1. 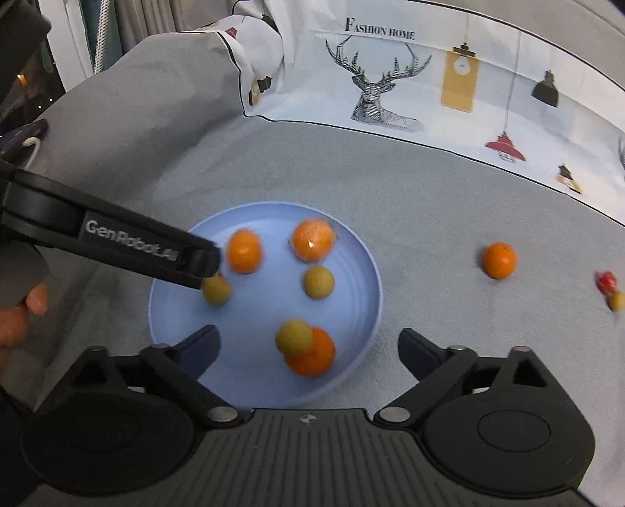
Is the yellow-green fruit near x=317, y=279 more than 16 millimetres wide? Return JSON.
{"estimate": true}
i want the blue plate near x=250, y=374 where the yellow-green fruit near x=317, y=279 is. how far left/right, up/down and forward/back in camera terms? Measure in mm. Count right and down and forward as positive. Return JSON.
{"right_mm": 52, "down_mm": -72, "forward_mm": 33}
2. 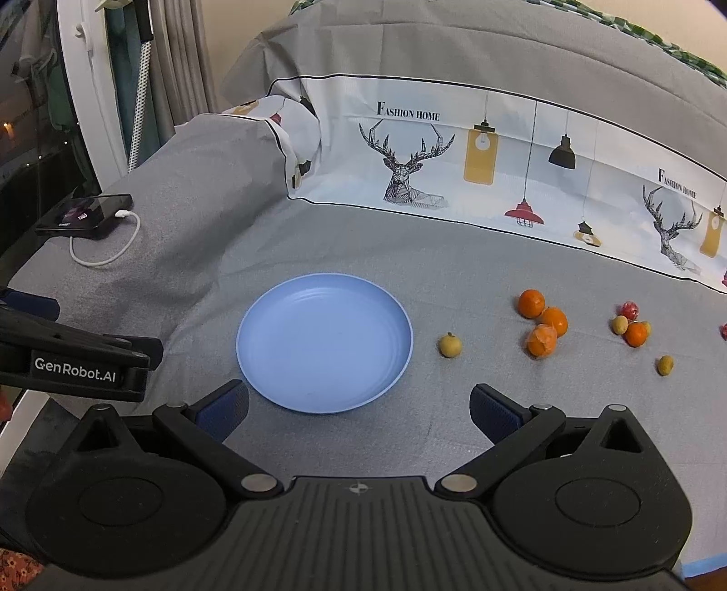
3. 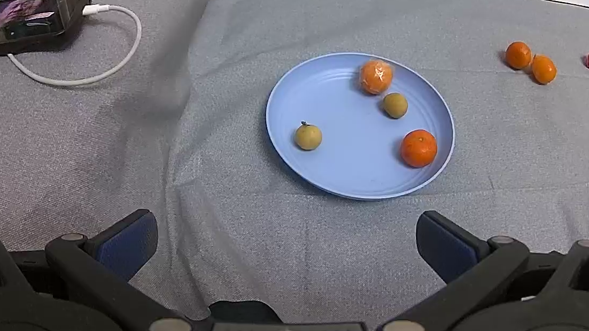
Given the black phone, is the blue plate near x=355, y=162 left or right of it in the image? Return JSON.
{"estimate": "right"}
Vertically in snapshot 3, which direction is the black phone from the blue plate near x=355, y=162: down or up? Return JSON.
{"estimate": "up"}
